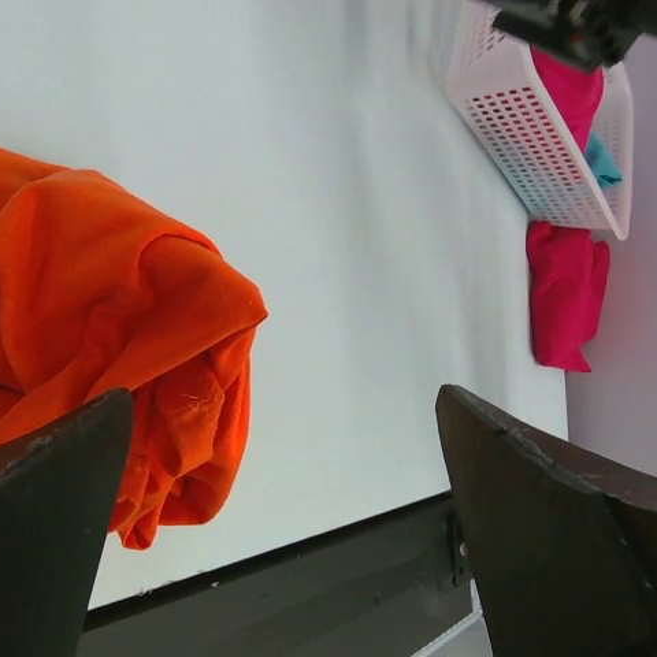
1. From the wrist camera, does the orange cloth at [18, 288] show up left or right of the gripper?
Left
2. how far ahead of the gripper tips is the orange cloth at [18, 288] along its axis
Approximately 4.1 cm
